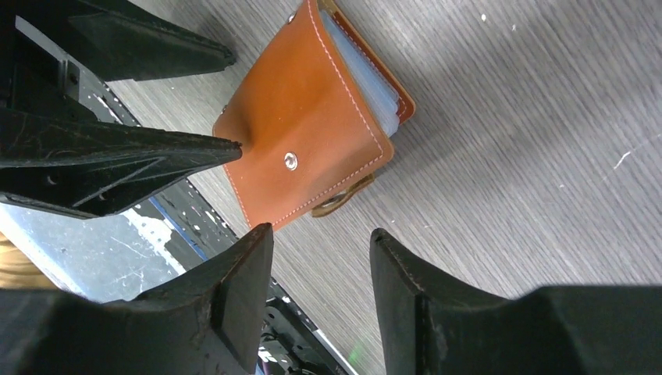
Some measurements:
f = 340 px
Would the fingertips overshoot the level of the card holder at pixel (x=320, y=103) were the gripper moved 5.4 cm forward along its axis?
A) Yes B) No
A)
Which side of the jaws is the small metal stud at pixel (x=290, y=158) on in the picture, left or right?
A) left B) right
A)
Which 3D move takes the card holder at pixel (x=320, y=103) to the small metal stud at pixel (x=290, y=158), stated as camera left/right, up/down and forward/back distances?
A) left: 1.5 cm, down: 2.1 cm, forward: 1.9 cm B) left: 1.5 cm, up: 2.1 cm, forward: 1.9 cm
A)
